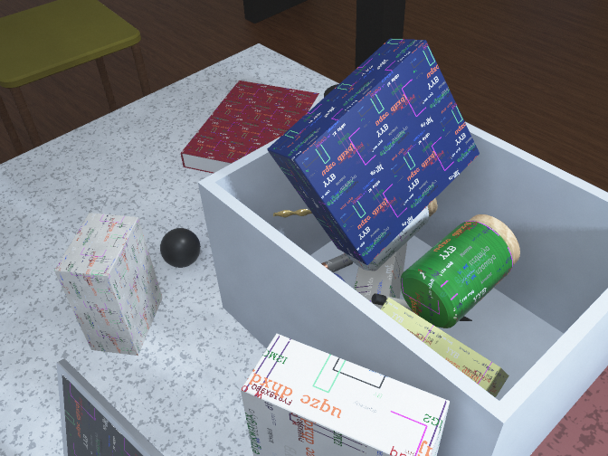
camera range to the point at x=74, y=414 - 570 millimeters
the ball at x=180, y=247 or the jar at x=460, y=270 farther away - The ball
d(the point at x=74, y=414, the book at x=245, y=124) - 646 millimeters
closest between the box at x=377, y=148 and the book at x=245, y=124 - The box
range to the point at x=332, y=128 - 593 millimeters
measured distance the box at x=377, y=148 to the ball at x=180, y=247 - 357 millimeters
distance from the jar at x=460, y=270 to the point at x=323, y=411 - 231 millimeters
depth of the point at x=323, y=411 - 482 millimeters
